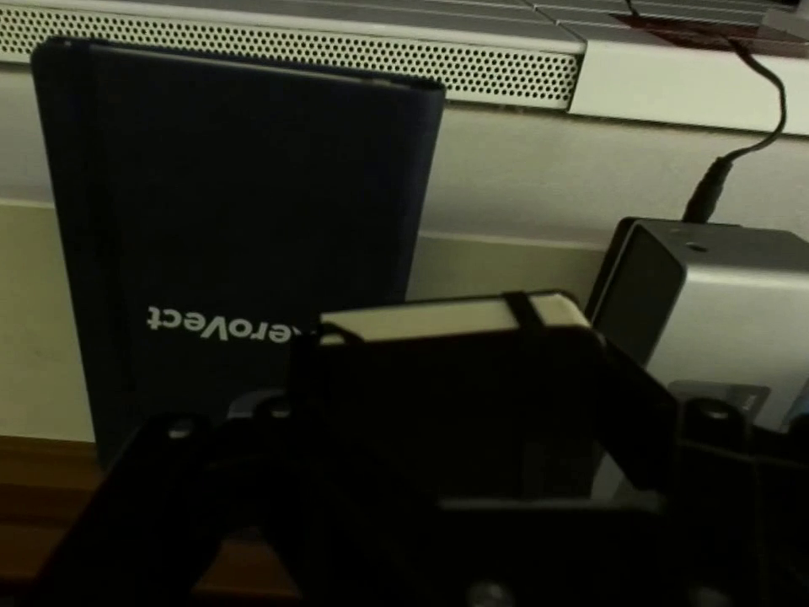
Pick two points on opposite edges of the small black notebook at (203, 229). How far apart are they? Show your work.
Actual size ~ 14.6 cm
Edge pixels: (65, 253), (424, 192)
Size in the image = sqrt((424 - 65)**2 + (253 - 192)**2) = 364 px
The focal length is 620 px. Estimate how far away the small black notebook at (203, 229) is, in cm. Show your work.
Distance from the camera = focal length * actual size / size in the image = 620 * 14.6 / 364 = 24.9 cm
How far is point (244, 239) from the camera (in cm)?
24.3
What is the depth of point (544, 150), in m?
0.365
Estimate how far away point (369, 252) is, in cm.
24.4
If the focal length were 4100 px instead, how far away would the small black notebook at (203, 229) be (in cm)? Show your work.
Distance from the camera = focal length * actual size / size in the image = 4100 * 14.6 / 364 = 164.5 cm
